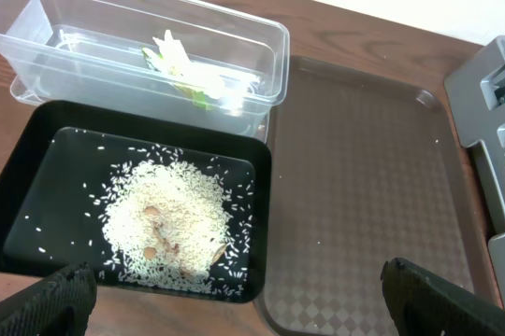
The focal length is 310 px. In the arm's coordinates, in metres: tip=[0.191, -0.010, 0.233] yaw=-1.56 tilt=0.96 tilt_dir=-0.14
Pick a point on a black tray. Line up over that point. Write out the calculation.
Black tray: at (38, 199)
Going straight down, the gripper lands at: (183, 312)
Offset right in the picture ≈ -0.165 m
Offset up in the picture ≈ 0.106 m
Picture right, in the arm's axes = (cos(yaw), sin(yaw)) = (cos(-1.56), sin(-1.56)) = (0.011, -1.000)
Picture up, in the arm's axes = (-sin(yaw), cos(yaw)) = (1.000, 0.011)
Move = offset right · picture right + offset up · picture up = -0.165 · (0.011, -1.000) + 0.106 · (1.000, 0.011) = (0.104, 0.166) m
New position = tip + move = (0.191, -0.010) + (0.104, 0.166) = (0.295, 0.156) m
Distance to move = √(0.104² + 0.166²) = 0.196 m
Already lined up (within 0.02 m)? 0.196 ≥ 0.02, so no
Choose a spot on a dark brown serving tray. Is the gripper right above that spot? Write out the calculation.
Dark brown serving tray: at (368, 205)
Going straight down, the gripper lands at: (183, 312)
Offset right in the picture ≈ 0.229 m
Offset up in the picture ≈ 0.133 m
Picture right, in the arm's axes = (cos(yaw), sin(yaw)) = (cos(-1.56), sin(-1.56)) = (0.011, -1.000)
Picture up, in the arm's axes = (-sin(yaw), cos(yaw)) = (1.000, 0.011)
Move = offset right · picture right + offset up · picture up = 0.229 · (0.011, -1.000) + 0.133 · (1.000, 0.011) = (0.136, -0.228) m
New position = tip + move = (0.191, -0.010) + (0.136, -0.228) = (0.327, -0.238) m
Distance to move = √(0.136² + (-0.228)²) = 0.265 m
Lined up (within 0.02 m)? 0.265 ≥ 0.02, so no
